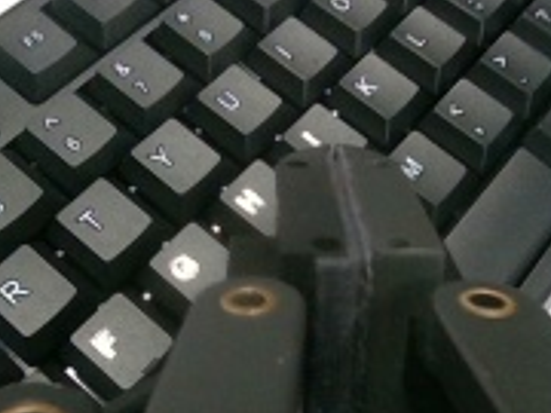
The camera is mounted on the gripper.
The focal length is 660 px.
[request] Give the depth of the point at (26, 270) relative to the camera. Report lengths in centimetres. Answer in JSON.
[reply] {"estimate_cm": 11.8}
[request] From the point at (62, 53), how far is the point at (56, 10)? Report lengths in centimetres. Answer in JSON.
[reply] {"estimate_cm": 1.6}
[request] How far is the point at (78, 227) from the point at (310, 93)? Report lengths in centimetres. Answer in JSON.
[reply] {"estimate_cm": 5.7}
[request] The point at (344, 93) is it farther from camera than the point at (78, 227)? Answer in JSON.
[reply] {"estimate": true}
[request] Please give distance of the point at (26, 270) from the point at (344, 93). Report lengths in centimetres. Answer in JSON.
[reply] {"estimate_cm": 7.3}
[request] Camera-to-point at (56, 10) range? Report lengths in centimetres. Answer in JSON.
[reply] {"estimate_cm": 15.1}
